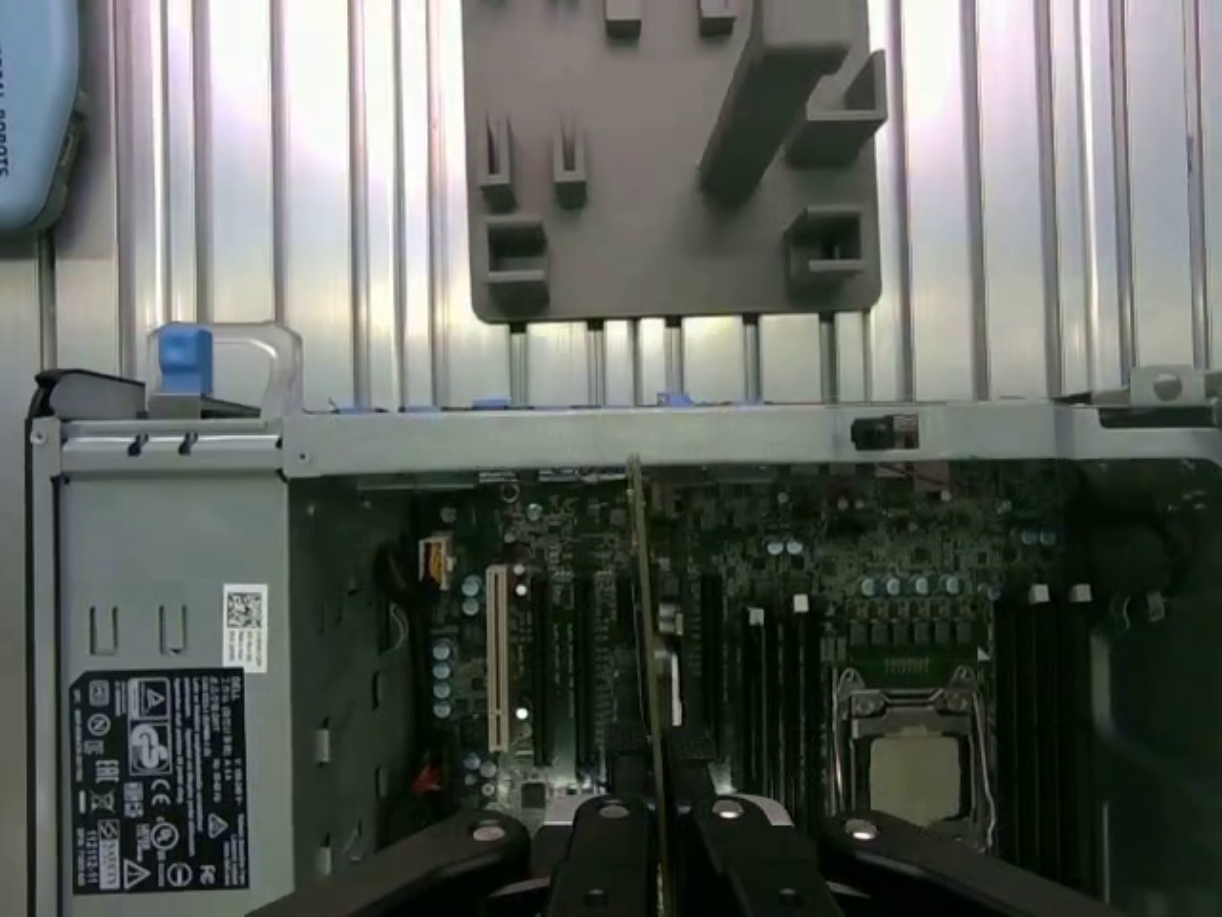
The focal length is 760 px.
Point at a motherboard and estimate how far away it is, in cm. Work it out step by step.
Location: (829, 600)
Edges: (428, 656), (1003, 656)
Size in the image = 1003 - 428 = 575 px
Actual size ~ 27.9 cm
Depth = focal length * actual size / size in the image = 760 * 27.9 / 575 = 36.9 cm
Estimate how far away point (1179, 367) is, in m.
0.236
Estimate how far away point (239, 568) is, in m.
0.217
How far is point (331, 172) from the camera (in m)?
0.386
